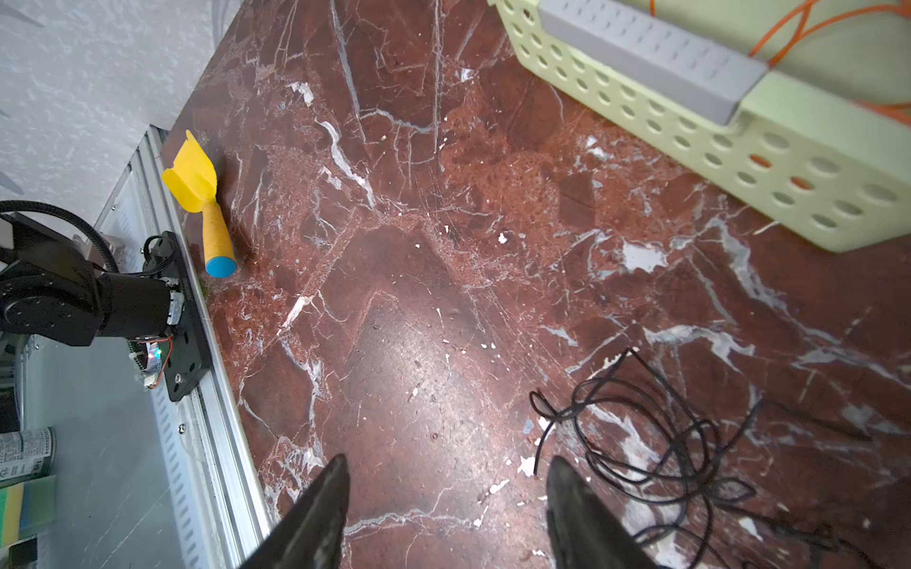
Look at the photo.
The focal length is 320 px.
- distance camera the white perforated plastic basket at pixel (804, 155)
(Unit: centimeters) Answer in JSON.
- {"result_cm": 10.4}
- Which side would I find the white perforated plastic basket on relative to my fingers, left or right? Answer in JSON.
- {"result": "right"}
